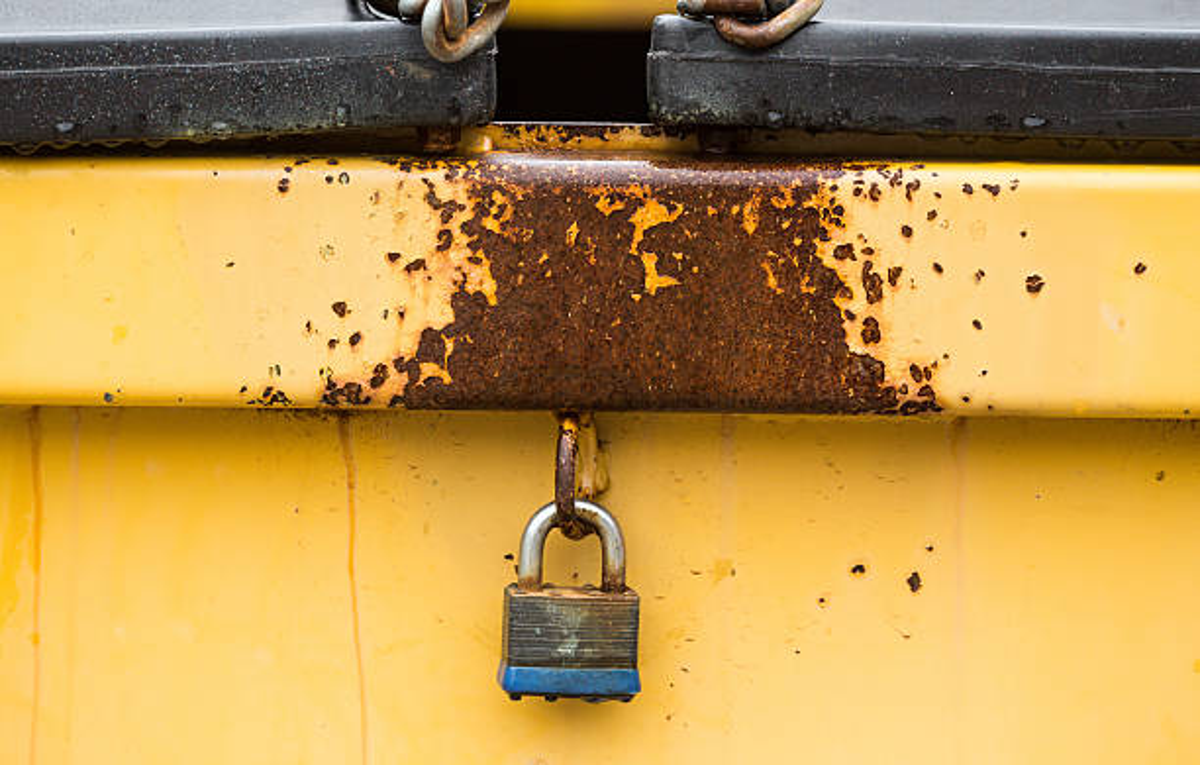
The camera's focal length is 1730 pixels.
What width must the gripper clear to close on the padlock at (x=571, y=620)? 0.041 metres
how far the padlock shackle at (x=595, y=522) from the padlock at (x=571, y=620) 0.031 metres
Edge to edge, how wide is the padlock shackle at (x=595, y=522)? 0.032 metres
